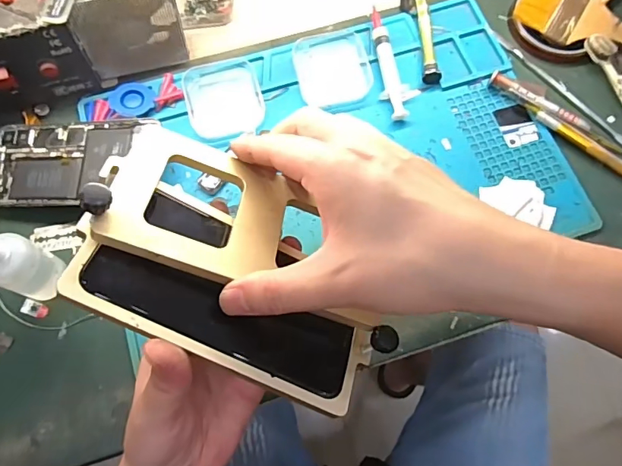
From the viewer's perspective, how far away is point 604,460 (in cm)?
103.6

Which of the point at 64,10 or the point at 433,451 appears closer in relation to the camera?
the point at 64,10

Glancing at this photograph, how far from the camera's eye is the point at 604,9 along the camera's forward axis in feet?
1.406

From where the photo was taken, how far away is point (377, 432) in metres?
1.014

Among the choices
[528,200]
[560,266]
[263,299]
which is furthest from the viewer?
[528,200]

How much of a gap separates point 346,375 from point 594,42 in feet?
1.238

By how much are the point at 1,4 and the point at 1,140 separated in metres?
0.104

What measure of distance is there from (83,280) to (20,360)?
6.99 inches

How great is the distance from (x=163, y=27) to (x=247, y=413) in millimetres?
309

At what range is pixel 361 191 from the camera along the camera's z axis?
196 mm

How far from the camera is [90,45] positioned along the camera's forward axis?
1.182 feet

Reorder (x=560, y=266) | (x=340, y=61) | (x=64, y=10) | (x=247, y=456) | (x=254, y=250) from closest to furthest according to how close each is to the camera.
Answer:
(x=560, y=266) → (x=254, y=250) → (x=64, y=10) → (x=340, y=61) → (x=247, y=456)

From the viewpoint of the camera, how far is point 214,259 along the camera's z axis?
8.98 inches

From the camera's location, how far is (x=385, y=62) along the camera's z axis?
0.409 m

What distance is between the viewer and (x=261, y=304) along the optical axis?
0.700ft

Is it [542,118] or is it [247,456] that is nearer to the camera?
[542,118]

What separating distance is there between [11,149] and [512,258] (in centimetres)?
37.9

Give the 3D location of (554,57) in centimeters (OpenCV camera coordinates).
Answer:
(22.3, -16.2, 43.2)

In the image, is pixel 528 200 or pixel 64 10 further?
pixel 528 200

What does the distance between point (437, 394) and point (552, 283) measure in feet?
1.511

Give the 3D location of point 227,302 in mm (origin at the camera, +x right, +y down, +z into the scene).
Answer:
(-41, 34, 221)

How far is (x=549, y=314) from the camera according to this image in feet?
0.619

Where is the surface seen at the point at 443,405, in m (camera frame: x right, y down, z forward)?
(0.167, 0.218, 0.587)
